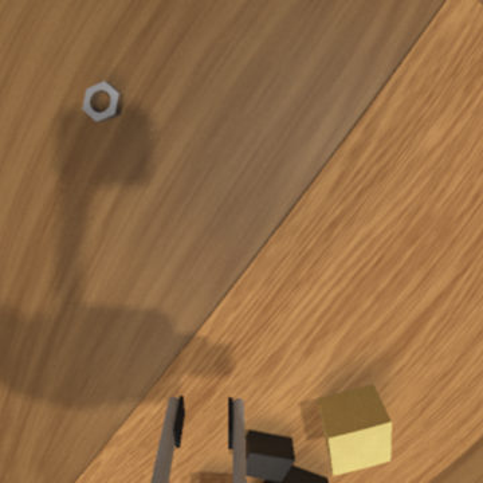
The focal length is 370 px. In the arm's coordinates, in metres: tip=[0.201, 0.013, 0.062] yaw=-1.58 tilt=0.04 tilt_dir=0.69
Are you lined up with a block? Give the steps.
Block: at (269, 455)
Going straight down, the gripper lands at: (215, 337)
Gap right in the picture ≈ 0.030 m
Gap up in the picture ≈ -0.067 m
Picture right, in the arm's axes = (cos(yaw), sin(yaw)) = (cos(-1.58), sin(-1.58)) = (-0.009, -1.000)
Picture up, in the arm's axes = (-sin(yaw), cos(yaw)) = (1.000, -0.009)
Move = gap right * picture right + gap up * picture up = 0.030 * (-0.009, -1.000) + (-0.067) * (1.000, -0.009) = (-0.067, -0.029) m
Target = tip + move = (0.201, 0.013) + (-0.067, -0.029) = (0.134, -0.016) m
Distance to move = sqrt((-0.067)^2 + (-0.029)^2) = 0.073 m
Lined up (within 0.02 m)? 0.073 >= 0.02, so no
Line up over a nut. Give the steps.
Nut: at (94, 97)
Going straight down, the gripper lands at: (215, 337)
Gap right in the picture ≈ -0.055 m
Gap up in the picture ≈ 0.118 m
Picture right, in the arm's axes = (cos(yaw), sin(yaw)) = (cos(-1.58), sin(-1.58)) = (-0.009, -1.000)
Picture up, in the arm's axes = (-sin(yaw), cos(yaw)) = (1.000, -0.009)
Move = gap right * picture right + gap up * picture up = -0.055 * (-0.009, -1.000) + 0.118 * (1.000, -0.009) = (0.118, 0.054) m
Target = tip + move = (0.201, 0.013) + (0.118, 0.054) = (0.319, 0.067) m
Distance to move = sqrt(0.118^2 + 0.054^2) = 0.130 m
Already lined up (within 0.02 m)? 0.130 >= 0.02, so no
